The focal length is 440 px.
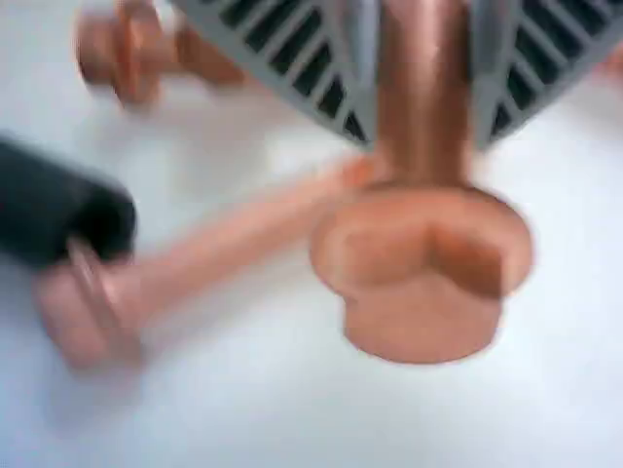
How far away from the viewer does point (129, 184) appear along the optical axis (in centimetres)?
18.3

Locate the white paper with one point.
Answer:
[545,409]

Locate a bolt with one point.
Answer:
(424,263)

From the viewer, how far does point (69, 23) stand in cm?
15.7

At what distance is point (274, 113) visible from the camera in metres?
0.166
